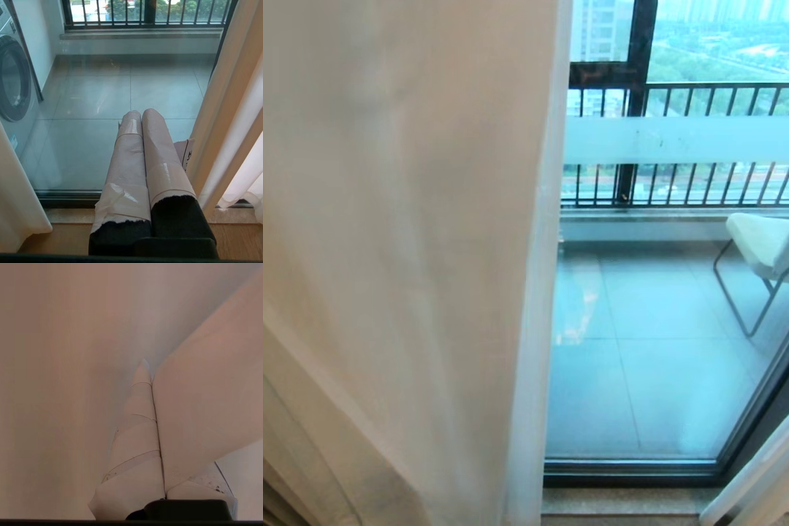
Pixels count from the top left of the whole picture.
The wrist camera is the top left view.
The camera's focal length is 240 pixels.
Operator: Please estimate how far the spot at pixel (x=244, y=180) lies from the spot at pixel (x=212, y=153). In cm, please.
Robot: 52 centimeters
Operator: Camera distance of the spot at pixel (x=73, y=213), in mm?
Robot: 1174 millimeters
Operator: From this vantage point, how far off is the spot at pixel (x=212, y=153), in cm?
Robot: 60 centimeters
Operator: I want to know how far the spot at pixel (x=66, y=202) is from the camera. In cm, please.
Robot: 118 centimeters
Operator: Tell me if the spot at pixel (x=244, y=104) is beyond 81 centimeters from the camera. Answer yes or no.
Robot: no
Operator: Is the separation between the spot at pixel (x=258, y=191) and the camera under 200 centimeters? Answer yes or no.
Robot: yes
